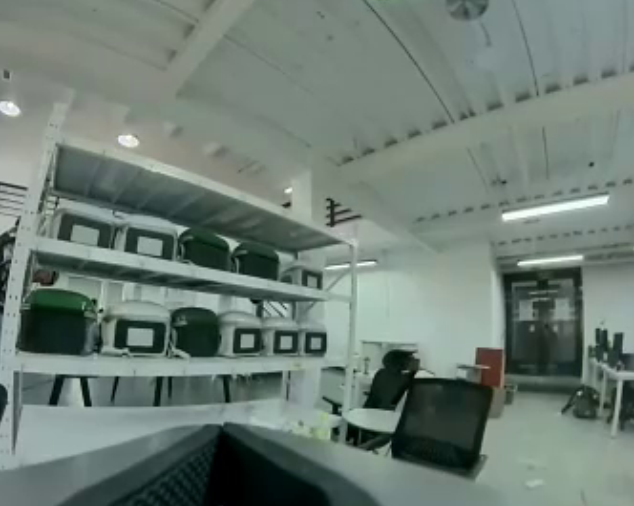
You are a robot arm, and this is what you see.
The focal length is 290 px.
Q1. Range to point (109, 354)?
A1. Close to 0.90m.

Q2. Need the closer of point (337, 216) and point (203, 100) to the camera.
A2. I'd say point (203, 100).

Q3. camera to point (31, 130) distance pls
A3. Roughly 3.98m.

